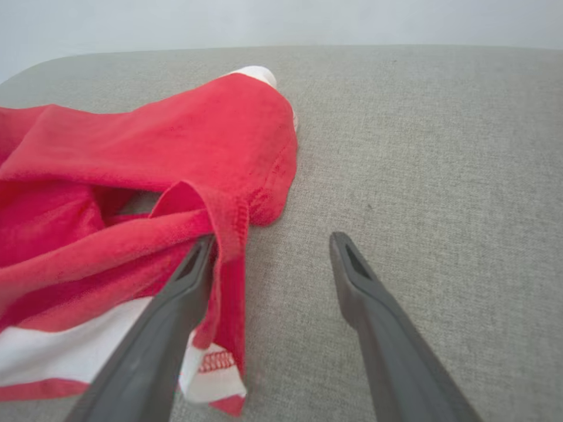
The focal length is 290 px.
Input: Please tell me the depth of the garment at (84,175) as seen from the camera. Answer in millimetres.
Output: 148 millimetres or so.
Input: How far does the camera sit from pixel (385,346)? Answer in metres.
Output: Depth: 0.065 metres.
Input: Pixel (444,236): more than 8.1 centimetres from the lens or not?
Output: Yes
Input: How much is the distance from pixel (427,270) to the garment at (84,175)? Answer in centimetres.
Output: About 17.5 centimetres, straight-line.
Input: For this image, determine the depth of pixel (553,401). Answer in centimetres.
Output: About 9.0 centimetres from the camera.
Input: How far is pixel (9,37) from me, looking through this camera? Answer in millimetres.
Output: Depth: 662 millimetres.
